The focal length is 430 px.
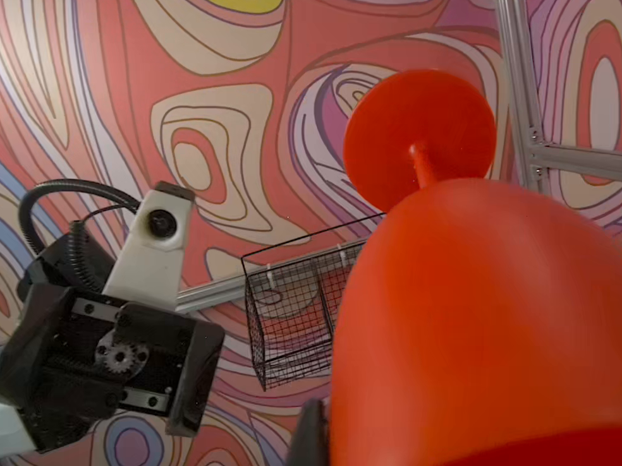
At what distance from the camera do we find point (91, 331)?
1.004 feet

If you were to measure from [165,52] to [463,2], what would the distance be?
0.508m

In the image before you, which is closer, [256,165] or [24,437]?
[24,437]

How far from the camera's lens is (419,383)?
72mm

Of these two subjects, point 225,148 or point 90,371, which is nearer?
point 90,371

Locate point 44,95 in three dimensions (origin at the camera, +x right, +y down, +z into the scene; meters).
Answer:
(-0.415, -0.203, 0.659)

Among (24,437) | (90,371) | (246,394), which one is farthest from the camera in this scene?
(246,394)

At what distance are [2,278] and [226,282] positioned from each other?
0.355 m

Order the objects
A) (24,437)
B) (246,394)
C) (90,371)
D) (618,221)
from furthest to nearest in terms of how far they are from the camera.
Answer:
1. (246,394)
2. (618,221)
3. (24,437)
4. (90,371)

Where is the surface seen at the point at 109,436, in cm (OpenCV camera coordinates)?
(-35.4, 32.8, 80.9)

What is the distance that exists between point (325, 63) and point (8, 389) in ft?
1.915

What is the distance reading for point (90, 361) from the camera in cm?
30.7

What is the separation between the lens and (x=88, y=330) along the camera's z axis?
0.305m

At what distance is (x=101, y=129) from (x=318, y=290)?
430mm

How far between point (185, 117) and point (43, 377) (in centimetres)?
48.2

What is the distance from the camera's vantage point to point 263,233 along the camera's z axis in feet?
2.448

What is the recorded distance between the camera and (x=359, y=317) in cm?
9.7

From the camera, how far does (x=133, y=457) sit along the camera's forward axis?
823 millimetres

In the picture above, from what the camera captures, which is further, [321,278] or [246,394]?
[246,394]

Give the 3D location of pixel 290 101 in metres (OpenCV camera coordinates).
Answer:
(-0.035, -0.209, 0.698)

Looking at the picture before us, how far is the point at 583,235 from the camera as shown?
3.58 inches

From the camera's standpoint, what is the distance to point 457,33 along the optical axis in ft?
2.289

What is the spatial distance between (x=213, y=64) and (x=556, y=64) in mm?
560
